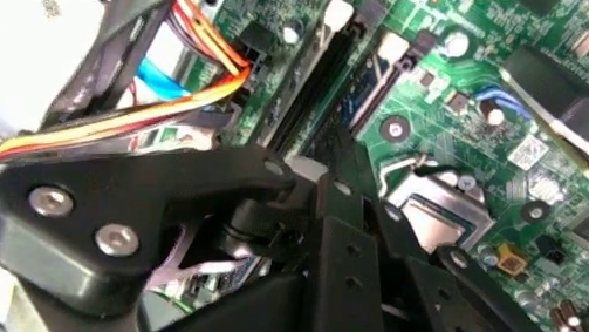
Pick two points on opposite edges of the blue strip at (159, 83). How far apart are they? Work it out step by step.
Actual size ≈ 1.4 cm
Opposite edges: (139, 67), (178, 98)
Size in pixels = √((178 − 139)² + (98 − 67)²) = 50 px
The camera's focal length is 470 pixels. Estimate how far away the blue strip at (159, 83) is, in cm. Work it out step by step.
Distance = focal length × actual size ÷ size in pixels = 470 × 1.4 ÷ 50 = 13.2 cm
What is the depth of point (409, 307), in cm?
9.6
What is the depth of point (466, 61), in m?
0.168
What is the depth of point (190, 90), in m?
0.177
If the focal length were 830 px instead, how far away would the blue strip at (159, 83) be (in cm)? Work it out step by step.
Distance = focal length × actual size ÷ size in pixels = 830 × 1.4 ÷ 50 = 23.2 cm
